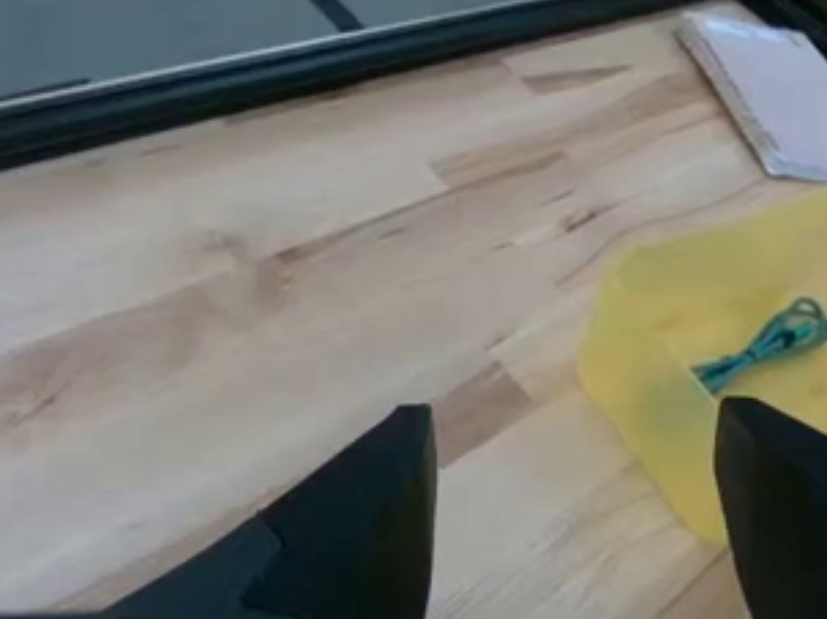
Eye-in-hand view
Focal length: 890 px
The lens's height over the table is thirty-one centimetres.
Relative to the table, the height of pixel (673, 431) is four centimetres.
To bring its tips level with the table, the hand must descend twenty-three centimetres.
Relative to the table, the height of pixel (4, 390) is zero centimetres.
